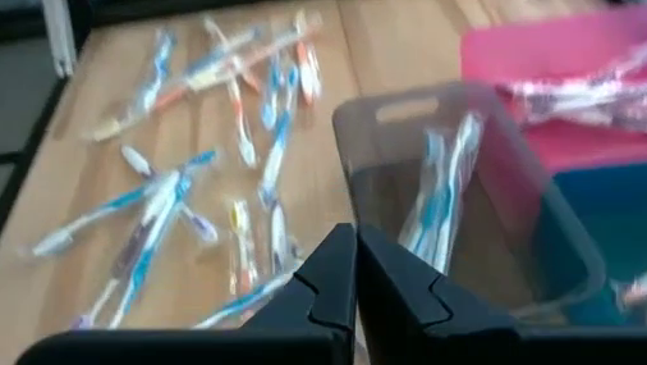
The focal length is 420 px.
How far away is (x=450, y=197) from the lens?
1.046 feet

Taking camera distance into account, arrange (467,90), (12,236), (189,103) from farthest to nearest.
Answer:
(189,103) > (12,236) > (467,90)

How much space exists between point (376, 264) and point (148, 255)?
1.052ft

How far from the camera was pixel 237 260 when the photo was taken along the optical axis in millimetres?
354

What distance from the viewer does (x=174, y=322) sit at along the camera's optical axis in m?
0.328

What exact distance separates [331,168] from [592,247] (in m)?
0.228

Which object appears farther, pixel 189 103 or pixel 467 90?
pixel 189 103

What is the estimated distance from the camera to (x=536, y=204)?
307 millimetres

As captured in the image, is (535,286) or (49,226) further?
(49,226)

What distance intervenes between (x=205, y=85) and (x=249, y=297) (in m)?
0.281

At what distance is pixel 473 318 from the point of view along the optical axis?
0.060m

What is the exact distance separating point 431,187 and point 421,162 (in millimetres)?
68

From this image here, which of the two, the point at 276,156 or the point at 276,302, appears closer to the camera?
the point at 276,302

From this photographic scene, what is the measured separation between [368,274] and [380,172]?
1.043ft

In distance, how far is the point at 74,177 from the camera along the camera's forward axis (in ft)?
1.429

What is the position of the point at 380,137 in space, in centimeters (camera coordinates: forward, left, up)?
(38.4, -5.3, 4.2)

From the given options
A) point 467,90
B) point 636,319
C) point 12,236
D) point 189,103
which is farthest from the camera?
point 189,103

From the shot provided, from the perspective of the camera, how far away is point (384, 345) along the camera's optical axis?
0.077 meters

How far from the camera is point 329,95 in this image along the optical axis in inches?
18.72

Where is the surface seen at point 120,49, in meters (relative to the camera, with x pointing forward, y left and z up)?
(0.579, 0.286, 0.188)

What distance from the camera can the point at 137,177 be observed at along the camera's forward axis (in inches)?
16.74

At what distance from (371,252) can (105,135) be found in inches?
18.16

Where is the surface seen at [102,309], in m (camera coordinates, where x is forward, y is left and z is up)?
(0.337, 0.179, -0.103)
